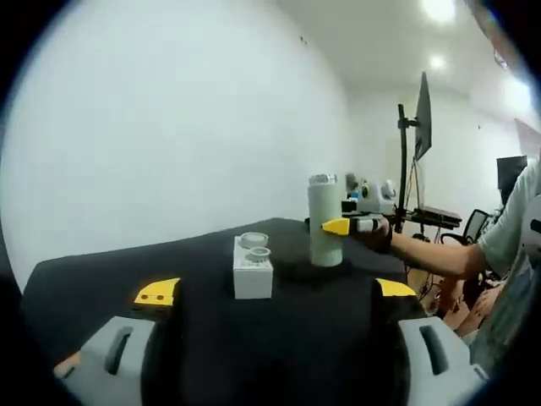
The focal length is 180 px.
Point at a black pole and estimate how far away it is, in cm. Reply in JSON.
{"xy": [402, 122], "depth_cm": 74.0}
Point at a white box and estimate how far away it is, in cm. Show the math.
Position in the image: (252, 277)
Endpoints: (233, 267), (272, 267)
Size in pixels = 272 − 233 = 39 px
Real size ≈ 6.6 cm
Distance = focal length × real size ÷ size in pixels = 180 × 6.6 ÷ 39 = 30.5 cm
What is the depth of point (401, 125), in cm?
75.8
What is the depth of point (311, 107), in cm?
128.2
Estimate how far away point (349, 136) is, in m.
2.218
